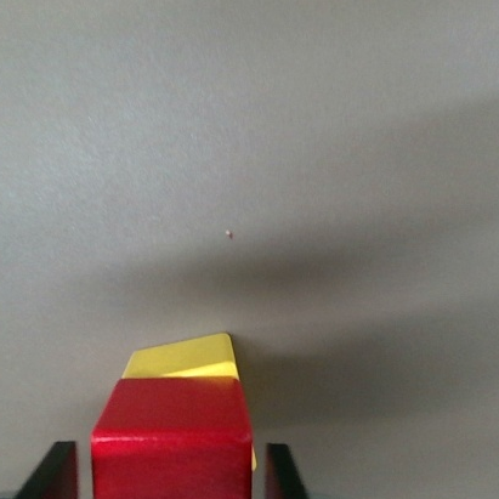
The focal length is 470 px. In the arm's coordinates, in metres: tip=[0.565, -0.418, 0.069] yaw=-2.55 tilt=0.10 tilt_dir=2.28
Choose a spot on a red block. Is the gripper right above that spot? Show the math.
Red block: pixel (170, 438)
Spot straight below the gripper: (170, 464)
Gap right in the image ≈ 0.002 m
Gap up in the image ≈ 0.021 m
Image right, in the arm's axes = (cos(yaw), sin(yaw)) = (cos(-2.55), sin(-2.55)) = (-0.830, -0.558)
Image up, in the arm's axes = (-sin(yaw), cos(yaw)) = (0.558, -0.830)
Move = gap right × image right + gap up × image up = 0.002 × (-0.830, -0.558) + 0.021 × (0.558, -0.830) = (0.010, -0.019) m
New position = tip + move = (0.565, -0.418) + (0.010, -0.019) = (0.575, -0.437) m
Distance to move = √(0.010² + (-0.019)²) = 0.021 m
Lined up (within 0.02 m)? 0.021 ≥ 0.02, so no
